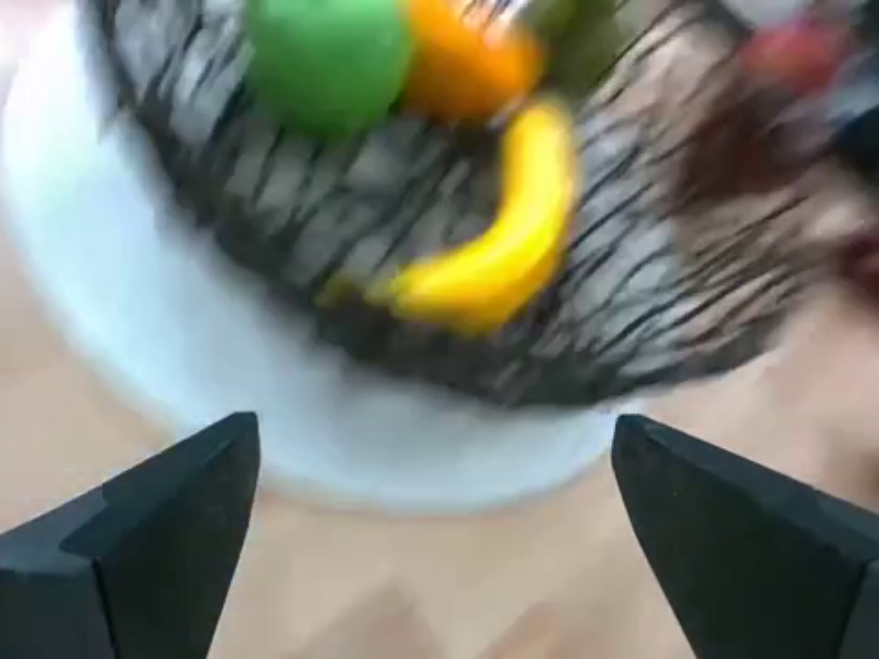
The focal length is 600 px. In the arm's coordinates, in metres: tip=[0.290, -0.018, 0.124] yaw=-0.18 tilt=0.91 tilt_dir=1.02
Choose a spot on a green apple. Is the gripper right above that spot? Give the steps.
Green apple: at (330, 44)
Going straight down, the gripper lands at: (266, 538)
Gap right in the image ~ -0.007 m (as if seen from straight overhead; perspective puts the point's pixel right of the landing spot)
Gap up in the image ~ 0.188 m
Image right, in the arm's axes = (cos(yaw), sin(yaw)) = (cos(-0.18), sin(-0.18)) = (0.984, -0.179)
Image up, in the arm's axes = (-sin(yaw), cos(yaw)) = (0.179, 0.984)
Move = gap right * image right + gap up * image up = -0.007 * (0.984, -0.179) + 0.188 * (0.179, 0.984) = (0.027, 0.186) m
Goal = tip + move = (0.290, -0.018) + (0.027, 0.186) = (0.317, 0.168) m
Length of the move = sqrt(0.027**2 + 0.186**2) = 0.188 m
Lined up (within 0.02 m)? 0.188 >= 0.02, so no
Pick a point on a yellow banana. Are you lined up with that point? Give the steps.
Yellow banana: at (473, 284)
Going straight down, the gripper lands at: (266, 538)
Gap right in the image ~ 0.065 m
Gap up in the image ~ 0.098 m
Image right, in the arm's axes = (cos(yaw), sin(yaw)) = (cos(-0.18), sin(-0.18)) = (0.984, -0.179)
Image up, in the arm's axes = (-sin(yaw), cos(yaw)) = (0.179, 0.984)
Move = gap right * image right + gap up * image up = 0.065 * (0.984, -0.179) + 0.098 * (0.179, 0.984) = (0.082, 0.085) m
Goal = tip + move = (0.290, -0.018) + (0.082, 0.085) = (0.372, 0.067) m
Length of the move = sqrt(0.082**2 + 0.085**2) = 0.118 m
Lined up (within 0.02 m)? 0.118 >= 0.02, so no
